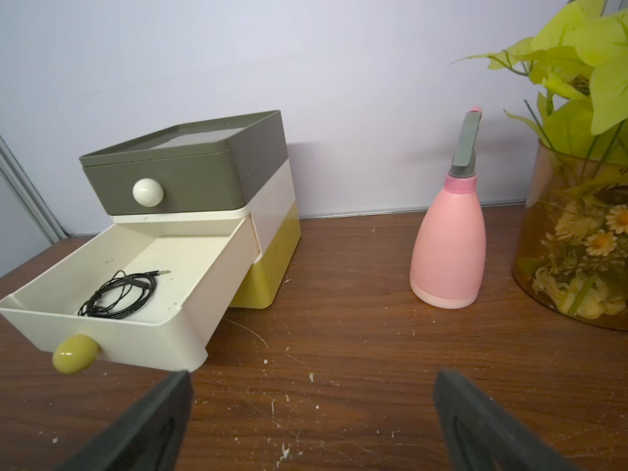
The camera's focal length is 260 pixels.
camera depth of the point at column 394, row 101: 19.0 inches
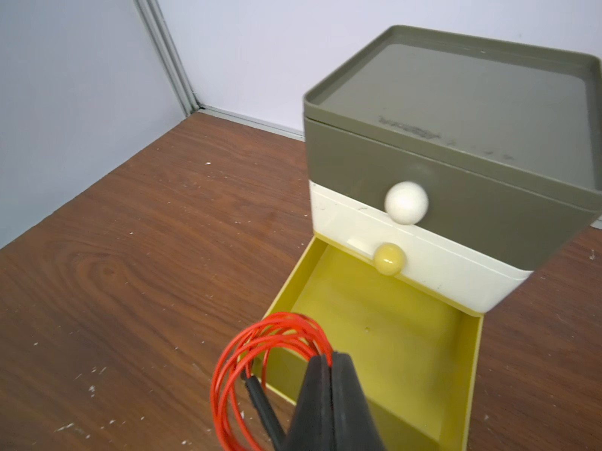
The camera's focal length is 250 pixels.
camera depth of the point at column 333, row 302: 12.5 inches
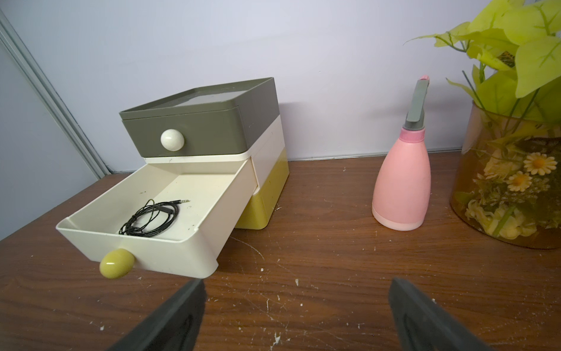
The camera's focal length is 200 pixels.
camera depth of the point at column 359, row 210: 15.0 inches
